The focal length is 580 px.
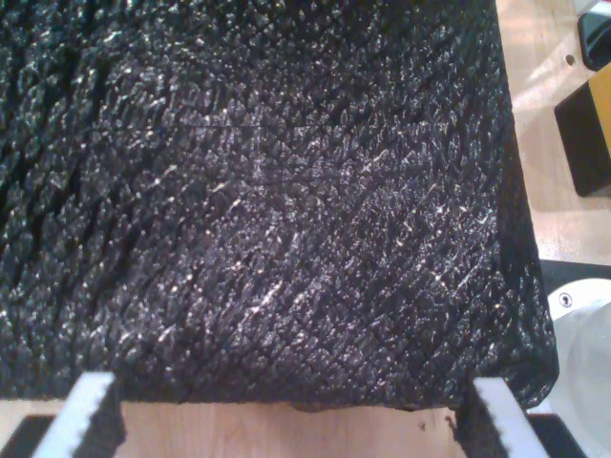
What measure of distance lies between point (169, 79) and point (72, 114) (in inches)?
1.60

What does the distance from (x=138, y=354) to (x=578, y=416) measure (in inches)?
8.84

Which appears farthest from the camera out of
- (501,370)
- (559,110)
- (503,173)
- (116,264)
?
(559,110)

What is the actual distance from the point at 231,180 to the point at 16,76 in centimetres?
8.9

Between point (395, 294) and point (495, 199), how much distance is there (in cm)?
6.8

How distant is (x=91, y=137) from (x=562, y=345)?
26.4 cm

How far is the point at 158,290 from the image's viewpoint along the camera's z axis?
0.204m

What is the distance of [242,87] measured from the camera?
9.63 inches

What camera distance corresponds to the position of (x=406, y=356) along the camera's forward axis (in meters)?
0.222

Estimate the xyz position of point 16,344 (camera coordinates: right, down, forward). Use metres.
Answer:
(-0.094, 0.036, 0.190)

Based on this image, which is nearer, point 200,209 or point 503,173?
point 200,209

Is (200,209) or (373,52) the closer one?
(200,209)

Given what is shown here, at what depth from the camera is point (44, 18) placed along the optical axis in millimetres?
236

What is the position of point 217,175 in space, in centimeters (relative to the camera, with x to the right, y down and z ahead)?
(-3.5, -2.3, 22.5)

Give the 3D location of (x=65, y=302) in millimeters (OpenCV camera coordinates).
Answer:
(-81, 23, 197)

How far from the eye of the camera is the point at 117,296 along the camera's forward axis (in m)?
0.201

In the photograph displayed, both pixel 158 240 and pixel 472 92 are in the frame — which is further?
pixel 472 92

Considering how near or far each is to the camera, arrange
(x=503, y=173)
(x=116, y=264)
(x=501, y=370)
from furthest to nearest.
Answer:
(x=503, y=173) → (x=501, y=370) → (x=116, y=264)

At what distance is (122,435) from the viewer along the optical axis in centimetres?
12.6

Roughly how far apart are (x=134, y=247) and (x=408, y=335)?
4.21 inches

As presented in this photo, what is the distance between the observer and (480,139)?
0.270 m

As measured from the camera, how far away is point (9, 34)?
0.229 meters

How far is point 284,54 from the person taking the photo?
258 millimetres
